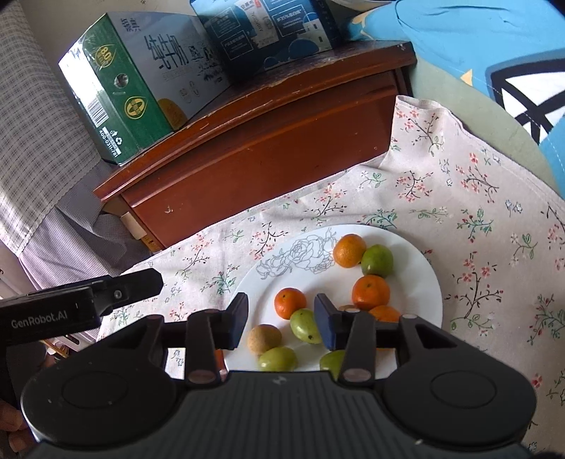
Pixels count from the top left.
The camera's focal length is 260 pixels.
**Question:** how much further is the spot at (x=186, y=101) than the spot at (x=288, y=345) from the cam
Use a full sentence.
**Answer:** The spot at (x=186, y=101) is more remote from the camera than the spot at (x=288, y=345) by 11.0 centimeters.

**Question:** how much further is the spot at (x=241, y=127) than the green fruit at (x=376, y=260) from the cam
Use a full sentence.
**Answer:** The spot at (x=241, y=127) is more remote from the camera than the green fruit at (x=376, y=260) by 9.0 centimeters.

**Question:** how much further is the orange citrus at (x=349, y=250) than the plate at (x=419, y=293) from the cam
Use a full sentence.
**Answer:** The orange citrus at (x=349, y=250) is more remote from the camera than the plate at (x=419, y=293) by 4.1 centimeters.

